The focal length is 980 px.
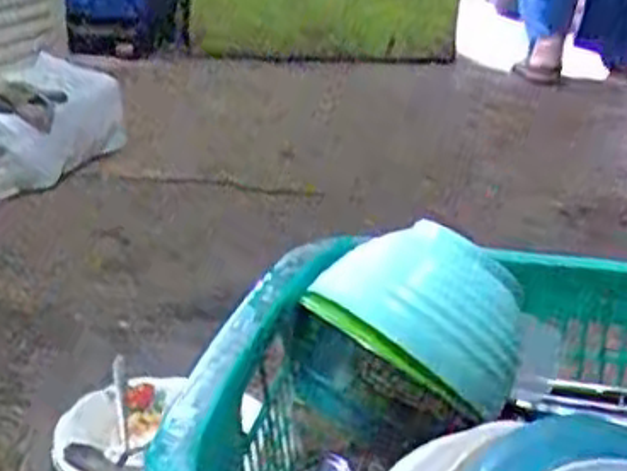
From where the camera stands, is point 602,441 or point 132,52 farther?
point 132,52

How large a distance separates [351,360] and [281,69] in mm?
1446

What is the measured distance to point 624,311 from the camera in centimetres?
75.4

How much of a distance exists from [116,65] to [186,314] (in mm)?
1121

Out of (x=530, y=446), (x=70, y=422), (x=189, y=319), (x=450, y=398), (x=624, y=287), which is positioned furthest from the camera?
(x=189, y=319)

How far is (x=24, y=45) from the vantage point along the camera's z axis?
1723mm

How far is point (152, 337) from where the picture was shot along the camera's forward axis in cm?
118.1

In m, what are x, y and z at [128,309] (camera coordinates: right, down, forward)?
(-0.233, 0.093, 1.228)

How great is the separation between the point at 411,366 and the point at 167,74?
1.579 m

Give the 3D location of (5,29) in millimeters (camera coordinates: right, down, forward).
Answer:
(-541, -361, 1718)

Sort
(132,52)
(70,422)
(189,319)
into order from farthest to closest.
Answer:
(132,52), (189,319), (70,422)

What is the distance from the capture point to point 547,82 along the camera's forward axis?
2.057m

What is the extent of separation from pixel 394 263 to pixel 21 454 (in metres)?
0.319

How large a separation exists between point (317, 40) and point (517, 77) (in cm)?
54.7

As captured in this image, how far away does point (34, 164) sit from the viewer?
1472 millimetres

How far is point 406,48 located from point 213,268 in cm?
78.1

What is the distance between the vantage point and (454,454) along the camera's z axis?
22.10 inches

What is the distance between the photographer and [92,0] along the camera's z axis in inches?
93.97

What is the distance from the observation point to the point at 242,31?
7.049 feet

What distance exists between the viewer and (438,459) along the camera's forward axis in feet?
1.844

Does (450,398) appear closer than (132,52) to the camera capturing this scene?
Yes

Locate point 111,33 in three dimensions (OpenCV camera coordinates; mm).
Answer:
(-489, -488, 2373)

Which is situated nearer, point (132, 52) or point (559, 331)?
point (559, 331)
